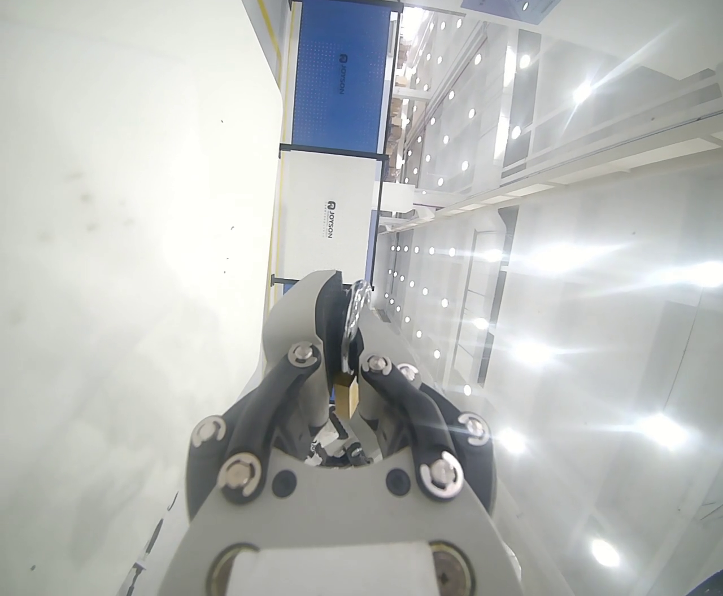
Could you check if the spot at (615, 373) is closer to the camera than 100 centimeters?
no

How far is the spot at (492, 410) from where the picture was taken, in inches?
about 180.5 inches

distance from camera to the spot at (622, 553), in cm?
about 248.5 centimeters

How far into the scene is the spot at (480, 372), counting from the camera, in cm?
about 509.5 centimeters

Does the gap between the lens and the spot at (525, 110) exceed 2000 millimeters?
yes

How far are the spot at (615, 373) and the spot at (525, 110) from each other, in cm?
about 430.9 centimeters

